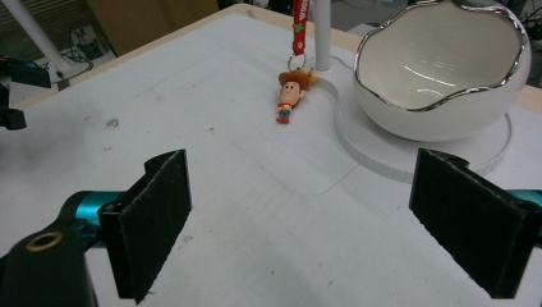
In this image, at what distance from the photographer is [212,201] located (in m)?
0.269

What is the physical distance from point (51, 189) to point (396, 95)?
0.401 metres

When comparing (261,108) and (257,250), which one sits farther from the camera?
(261,108)

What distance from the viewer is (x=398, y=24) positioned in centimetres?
27.4

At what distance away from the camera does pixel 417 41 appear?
278mm

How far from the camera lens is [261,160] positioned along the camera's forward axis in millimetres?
296

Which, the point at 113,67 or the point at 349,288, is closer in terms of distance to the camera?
the point at 349,288

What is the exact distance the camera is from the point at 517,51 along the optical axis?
206 millimetres

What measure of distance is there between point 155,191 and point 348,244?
7.20 inches

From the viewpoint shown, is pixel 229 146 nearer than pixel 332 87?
Yes

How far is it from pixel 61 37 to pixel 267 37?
82.41 inches

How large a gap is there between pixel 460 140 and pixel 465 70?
0.069 metres

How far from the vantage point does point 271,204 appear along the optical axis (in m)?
0.257

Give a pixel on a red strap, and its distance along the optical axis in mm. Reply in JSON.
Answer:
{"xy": [299, 31], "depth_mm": 330}

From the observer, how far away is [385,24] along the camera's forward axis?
277 mm

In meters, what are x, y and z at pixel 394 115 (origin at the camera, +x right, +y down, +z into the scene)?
(0.104, -0.032, 0.231)

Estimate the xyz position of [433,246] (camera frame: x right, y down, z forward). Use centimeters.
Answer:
(12.6, 7.1, 21.2)

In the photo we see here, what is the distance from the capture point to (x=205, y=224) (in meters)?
0.252
